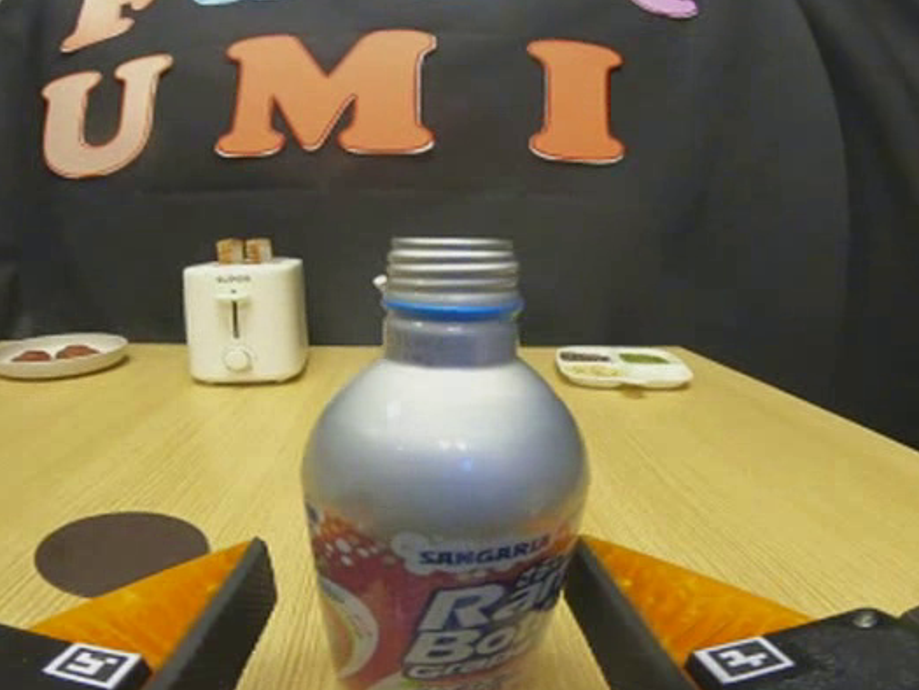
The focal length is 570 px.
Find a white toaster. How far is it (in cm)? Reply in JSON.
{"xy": [245, 317], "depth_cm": 67.5}
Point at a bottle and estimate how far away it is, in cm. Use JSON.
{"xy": [443, 489], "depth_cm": 11.4}
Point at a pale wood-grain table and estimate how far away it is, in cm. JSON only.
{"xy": [772, 471], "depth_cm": 36.5}
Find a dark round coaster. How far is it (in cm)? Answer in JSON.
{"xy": [119, 550], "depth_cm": 27.8}
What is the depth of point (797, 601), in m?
0.201
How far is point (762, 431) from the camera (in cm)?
45.8
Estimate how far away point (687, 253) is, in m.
0.832
